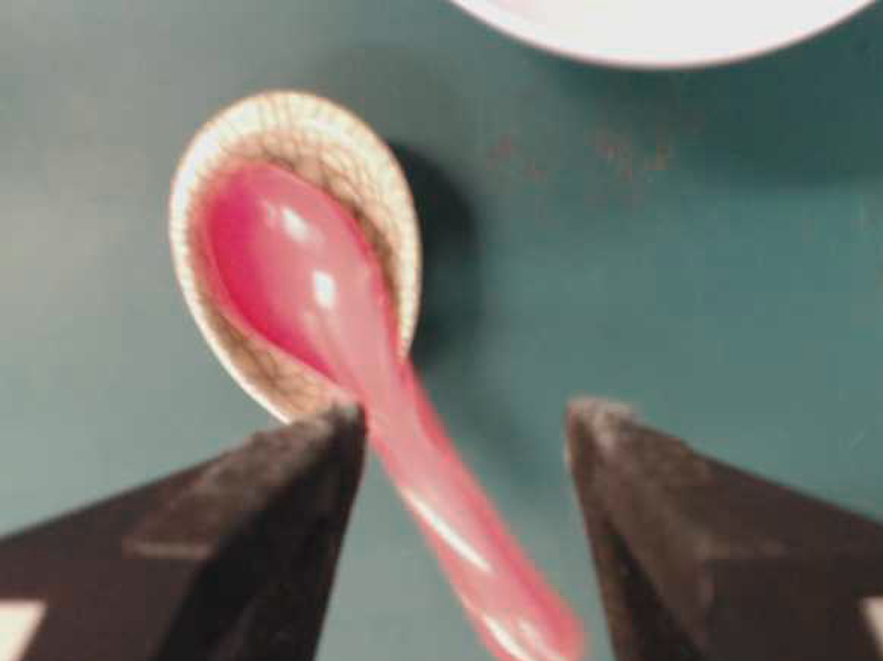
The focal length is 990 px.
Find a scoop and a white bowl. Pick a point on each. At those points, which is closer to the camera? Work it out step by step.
Scoop: pixel (292, 272), depth ≈ 24.0 cm
White bowl: pixel (636, 34), depth ≈ 21.4 cm
Compare the depths: 21.4 < 24.0
Closer to the camera: white bowl
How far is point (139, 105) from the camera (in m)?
0.255
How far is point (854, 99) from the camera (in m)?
0.250
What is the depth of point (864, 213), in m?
0.252
